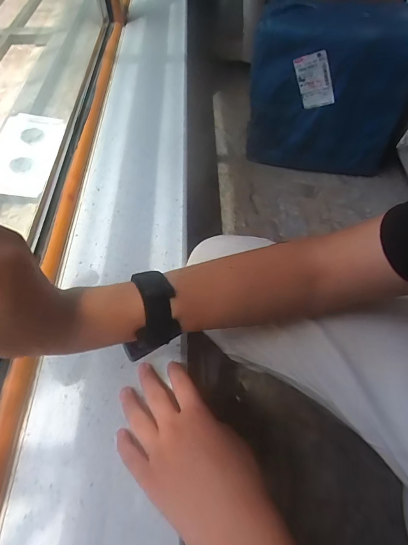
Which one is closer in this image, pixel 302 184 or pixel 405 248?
pixel 405 248

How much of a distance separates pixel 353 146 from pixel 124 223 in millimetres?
750

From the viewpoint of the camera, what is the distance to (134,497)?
32.1 centimetres

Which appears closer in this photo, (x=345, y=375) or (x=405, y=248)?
(x=405, y=248)

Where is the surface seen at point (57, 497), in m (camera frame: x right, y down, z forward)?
(-0.125, 0.189, 0.314)

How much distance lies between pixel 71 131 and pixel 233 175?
55.3 centimetres

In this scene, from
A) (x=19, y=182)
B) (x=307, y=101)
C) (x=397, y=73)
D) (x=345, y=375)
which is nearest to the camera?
(x=345, y=375)

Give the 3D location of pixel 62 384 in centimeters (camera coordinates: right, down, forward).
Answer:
(-14.3, 11.2, 36.7)

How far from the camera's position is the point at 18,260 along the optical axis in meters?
0.223

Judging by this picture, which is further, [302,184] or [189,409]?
[302,184]

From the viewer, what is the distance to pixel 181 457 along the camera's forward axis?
27.5 centimetres

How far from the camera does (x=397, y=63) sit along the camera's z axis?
29.87 inches

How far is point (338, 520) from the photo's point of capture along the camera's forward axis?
0.597m

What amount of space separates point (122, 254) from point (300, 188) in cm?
68.9

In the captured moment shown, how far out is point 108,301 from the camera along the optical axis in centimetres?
28.4

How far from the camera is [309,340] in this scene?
0.364 m

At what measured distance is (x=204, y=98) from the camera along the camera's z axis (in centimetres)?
122.1

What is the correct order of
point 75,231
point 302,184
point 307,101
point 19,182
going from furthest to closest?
point 302,184 → point 307,101 → point 19,182 → point 75,231

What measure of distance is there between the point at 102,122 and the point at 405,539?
0.816 metres

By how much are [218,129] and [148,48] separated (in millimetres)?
424

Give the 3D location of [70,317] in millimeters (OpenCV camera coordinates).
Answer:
(-99, 33, 266)

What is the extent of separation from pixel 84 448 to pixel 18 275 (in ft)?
0.628

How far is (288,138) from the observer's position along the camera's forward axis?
966mm
